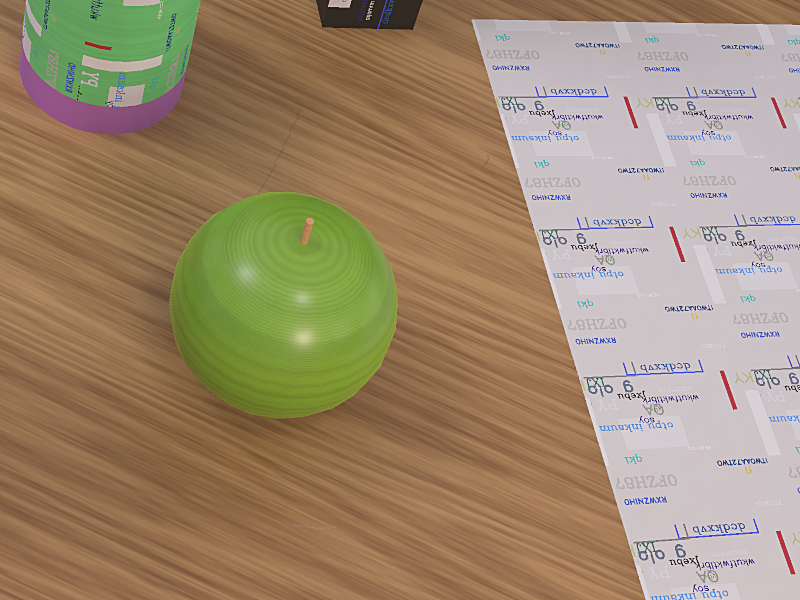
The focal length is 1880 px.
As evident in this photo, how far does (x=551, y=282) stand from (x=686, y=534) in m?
0.11

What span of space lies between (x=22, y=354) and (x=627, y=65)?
0.28 m

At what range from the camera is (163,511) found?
591 mm

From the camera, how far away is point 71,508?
584 mm

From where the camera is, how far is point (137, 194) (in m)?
0.66

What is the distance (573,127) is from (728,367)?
0.12 m

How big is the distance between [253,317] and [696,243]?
0.21 meters

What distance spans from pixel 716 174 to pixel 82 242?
0.25 m

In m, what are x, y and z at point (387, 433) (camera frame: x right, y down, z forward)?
(-0.004, 0.045, 0.628)

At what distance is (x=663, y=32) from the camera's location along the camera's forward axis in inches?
30.61

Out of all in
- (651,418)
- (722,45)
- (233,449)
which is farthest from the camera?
(722,45)

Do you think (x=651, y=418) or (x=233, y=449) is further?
(x=651, y=418)

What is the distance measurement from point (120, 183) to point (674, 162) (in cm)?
21.8

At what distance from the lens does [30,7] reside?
0.65 meters

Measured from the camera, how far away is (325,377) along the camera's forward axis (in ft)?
1.91

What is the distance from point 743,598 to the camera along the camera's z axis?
24.47 inches

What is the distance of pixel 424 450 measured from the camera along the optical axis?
62.7cm

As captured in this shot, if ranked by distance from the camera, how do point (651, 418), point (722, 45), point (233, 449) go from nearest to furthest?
point (233, 449) < point (651, 418) < point (722, 45)

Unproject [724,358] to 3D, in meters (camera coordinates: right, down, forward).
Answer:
(0.118, 0.021, 0.681)

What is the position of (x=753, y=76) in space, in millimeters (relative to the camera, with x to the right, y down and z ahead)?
(146, -92, 774)

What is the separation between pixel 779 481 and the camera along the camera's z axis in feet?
2.15
